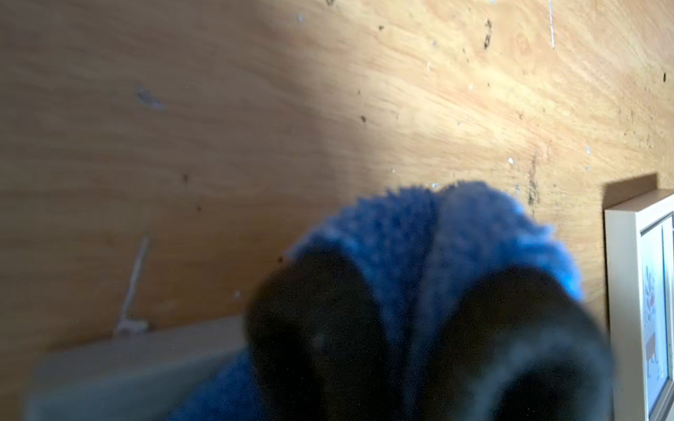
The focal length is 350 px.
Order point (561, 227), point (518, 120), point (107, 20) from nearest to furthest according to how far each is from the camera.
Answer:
point (107, 20)
point (518, 120)
point (561, 227)

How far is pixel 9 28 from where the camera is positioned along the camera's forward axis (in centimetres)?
7.5

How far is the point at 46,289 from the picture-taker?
0.081m

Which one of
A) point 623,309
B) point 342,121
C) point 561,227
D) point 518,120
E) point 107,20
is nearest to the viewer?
point 107,20

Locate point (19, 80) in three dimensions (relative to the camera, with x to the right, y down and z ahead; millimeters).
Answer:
(-55, -23, 76)

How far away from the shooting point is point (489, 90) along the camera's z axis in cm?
14.7

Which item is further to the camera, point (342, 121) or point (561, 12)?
point (561, 12)

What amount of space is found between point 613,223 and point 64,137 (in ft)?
0.930

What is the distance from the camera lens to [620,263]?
21.9 centimetres

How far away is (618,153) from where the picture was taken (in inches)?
9.30

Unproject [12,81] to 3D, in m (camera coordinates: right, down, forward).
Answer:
(-0.056, -0.022, 0.076)

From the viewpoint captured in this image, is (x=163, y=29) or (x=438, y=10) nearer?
(x=163, y=29)

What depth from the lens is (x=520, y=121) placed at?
0.530 feet

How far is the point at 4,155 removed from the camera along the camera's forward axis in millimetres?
76

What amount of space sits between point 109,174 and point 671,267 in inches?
16.59

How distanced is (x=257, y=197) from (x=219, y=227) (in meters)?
0.011

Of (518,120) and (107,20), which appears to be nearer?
(107,20)

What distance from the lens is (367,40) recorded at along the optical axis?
112mm

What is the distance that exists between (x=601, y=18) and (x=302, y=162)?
0.828 feet

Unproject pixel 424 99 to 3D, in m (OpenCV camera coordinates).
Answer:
(0.033, -0.039, 0.127)

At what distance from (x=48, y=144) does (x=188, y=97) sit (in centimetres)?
2.5

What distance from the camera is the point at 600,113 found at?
8.49 inches

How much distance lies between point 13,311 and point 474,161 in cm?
13.8
